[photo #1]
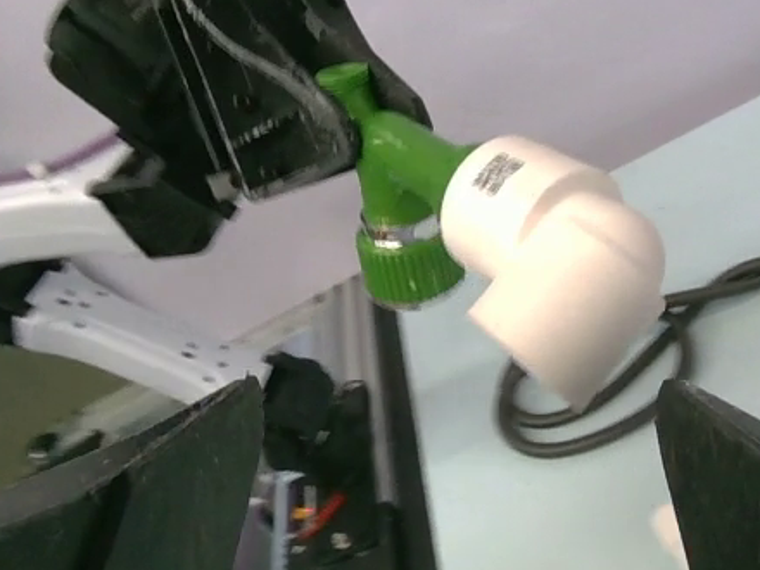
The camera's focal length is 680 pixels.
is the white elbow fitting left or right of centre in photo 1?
right

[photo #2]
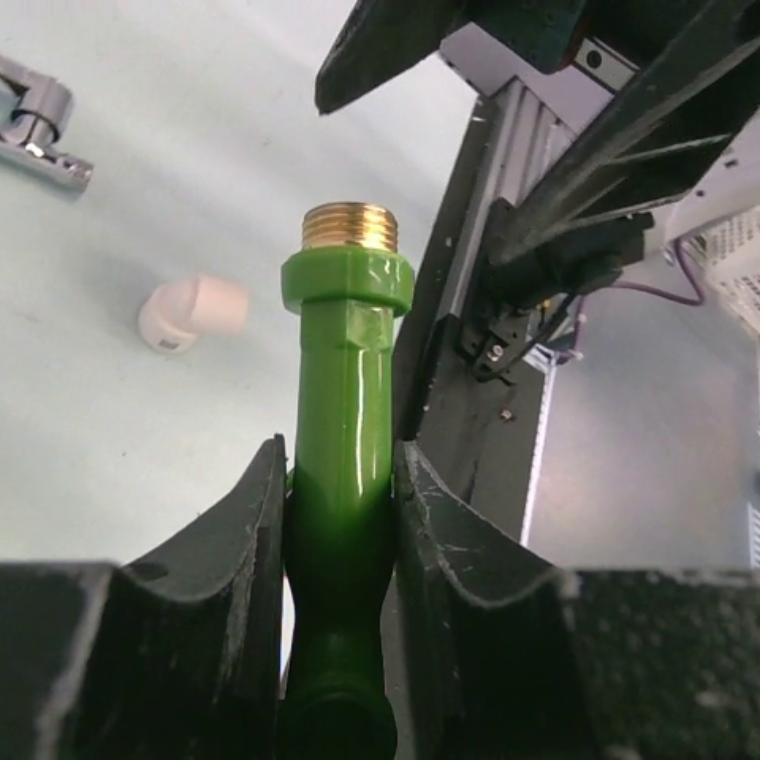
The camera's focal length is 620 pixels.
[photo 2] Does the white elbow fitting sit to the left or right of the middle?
left

